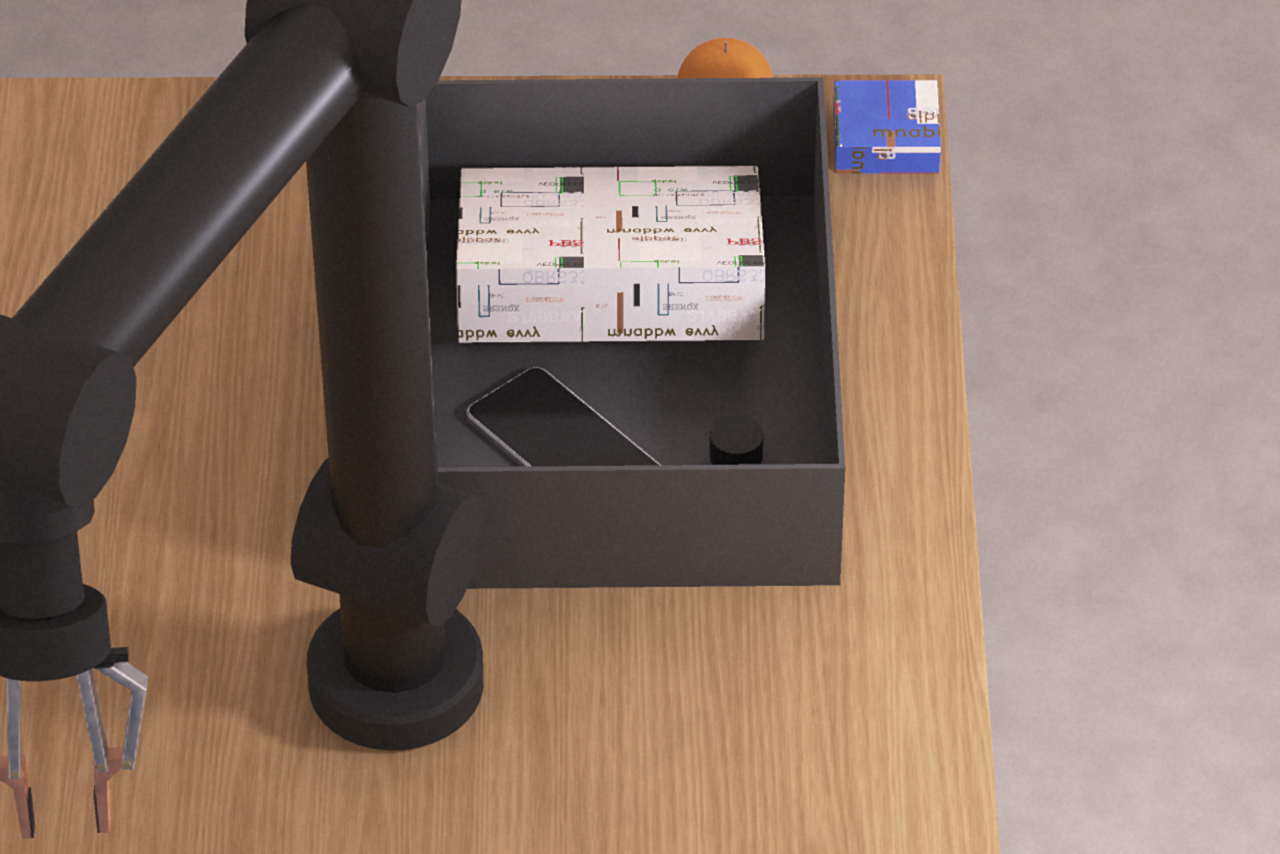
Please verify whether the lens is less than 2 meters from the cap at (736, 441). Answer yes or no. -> no
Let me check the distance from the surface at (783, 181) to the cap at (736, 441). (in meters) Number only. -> 0.28
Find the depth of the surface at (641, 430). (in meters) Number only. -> 3.48
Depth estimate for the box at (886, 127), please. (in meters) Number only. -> 3.67
